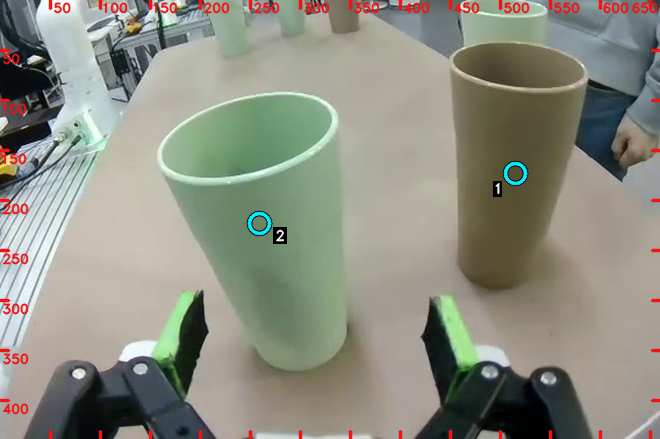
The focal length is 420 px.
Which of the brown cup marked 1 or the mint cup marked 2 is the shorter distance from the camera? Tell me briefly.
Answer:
Going with the mint cup.
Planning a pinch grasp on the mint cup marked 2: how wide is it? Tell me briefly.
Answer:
My estimate is 2.9 inches.
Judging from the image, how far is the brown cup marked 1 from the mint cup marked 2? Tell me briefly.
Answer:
Roughly 5.9 inches in a straight line.
